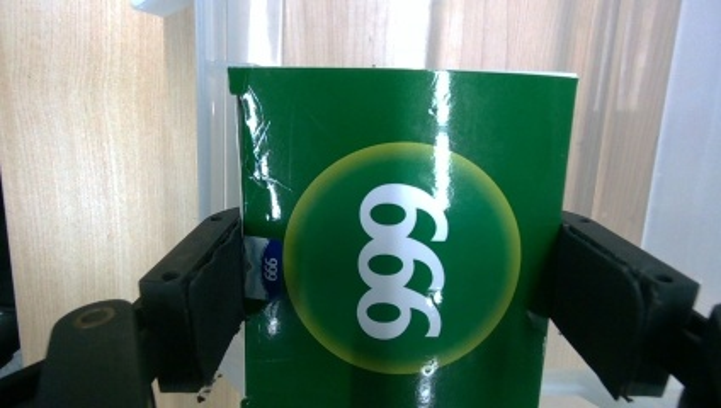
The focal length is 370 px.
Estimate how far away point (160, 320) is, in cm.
6.3
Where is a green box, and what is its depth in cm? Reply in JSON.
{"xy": [400, 170], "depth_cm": 7.9}
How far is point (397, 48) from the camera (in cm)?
19.1
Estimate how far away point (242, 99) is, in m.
0.078
